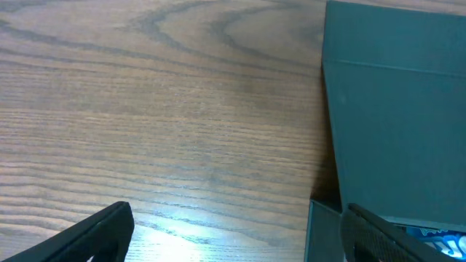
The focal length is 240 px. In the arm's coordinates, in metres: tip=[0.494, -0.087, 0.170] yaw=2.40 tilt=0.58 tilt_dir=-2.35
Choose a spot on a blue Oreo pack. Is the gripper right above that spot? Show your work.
Blue Oreo pack: at (447, 240)
Spot straight below the gripper: (229, 180)
Error right in the image ≈ 0.210 m
Error up in the image ≈ -0.052 m
Image right, in the arm's axes = (cos(yaw), sin(yaw)) = (cos(2.40), sin(2.40)) = (-0.737, 0.675)
Image up, in the arm's axes = (-sin(yaw), cos(yaw)) = (-0.675, -0.737)
Move = error right · image right + error up · image up = 0.210 · (-0.737, 0.675) + (-0.052) · (-0.675, -0.737) = (-0.120, 0.180) m
Target = tip + move = (0.494, -0.087) + (-0.120, 0.180) = (0.374, 0.093) m
Length of the move = √((-0.120)² + 0.180²) = 0.216 m
Lined up (within 0.02 m)? 0.216 ≥ 0.02, so no
